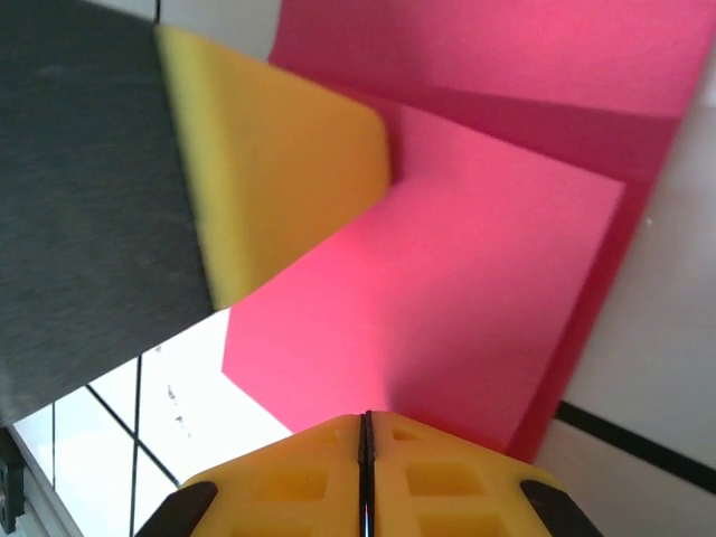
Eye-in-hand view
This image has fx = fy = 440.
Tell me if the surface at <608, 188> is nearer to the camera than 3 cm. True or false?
false
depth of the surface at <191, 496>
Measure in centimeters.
6.0 cm
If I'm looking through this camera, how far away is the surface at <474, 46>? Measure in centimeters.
8.2 cm
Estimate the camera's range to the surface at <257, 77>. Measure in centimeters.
5.7 cm
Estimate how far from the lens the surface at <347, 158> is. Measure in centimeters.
7.1 cm
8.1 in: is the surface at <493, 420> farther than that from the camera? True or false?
false
